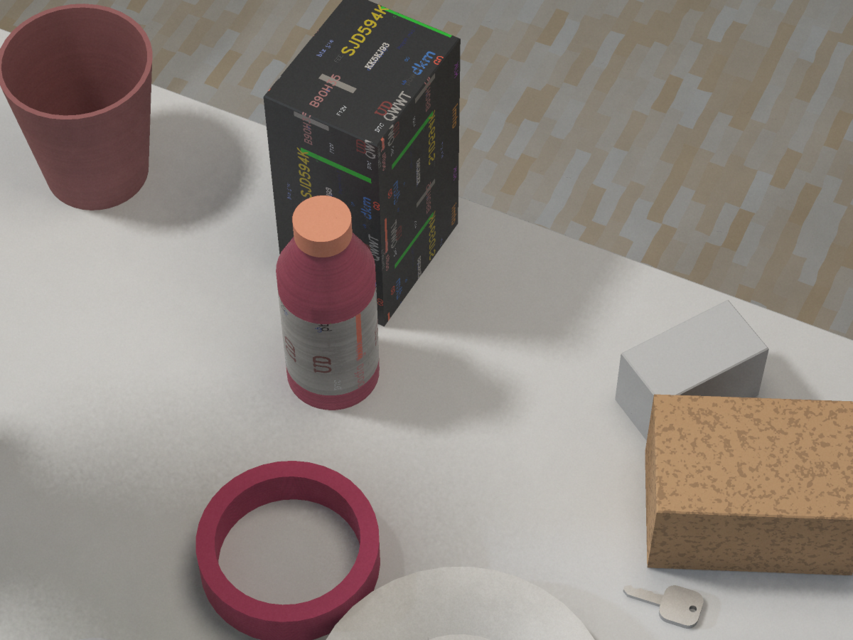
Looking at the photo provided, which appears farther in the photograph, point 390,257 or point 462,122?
point 462,122

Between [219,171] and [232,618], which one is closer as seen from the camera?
[232,618]

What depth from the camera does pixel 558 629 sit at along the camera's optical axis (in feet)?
3.450

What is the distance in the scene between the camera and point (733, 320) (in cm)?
112.1

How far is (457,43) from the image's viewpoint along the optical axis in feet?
3.574

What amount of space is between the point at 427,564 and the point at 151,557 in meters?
0.146

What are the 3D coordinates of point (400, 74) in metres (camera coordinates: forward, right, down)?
(1.075, -0.014, -0.128)

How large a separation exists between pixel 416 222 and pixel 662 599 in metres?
0.251

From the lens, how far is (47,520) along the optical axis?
43.49 inches

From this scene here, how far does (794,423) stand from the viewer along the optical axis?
3.504ft

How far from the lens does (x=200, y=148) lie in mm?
1255

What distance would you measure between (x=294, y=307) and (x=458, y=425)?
4.95 inches

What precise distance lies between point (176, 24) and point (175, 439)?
1.554m

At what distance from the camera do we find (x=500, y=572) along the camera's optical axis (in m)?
1.068

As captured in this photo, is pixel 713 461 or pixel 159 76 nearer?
pixel 713 461

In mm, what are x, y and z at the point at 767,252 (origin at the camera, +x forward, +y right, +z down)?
(2398, 397, -78)

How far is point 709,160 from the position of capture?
247.9cm
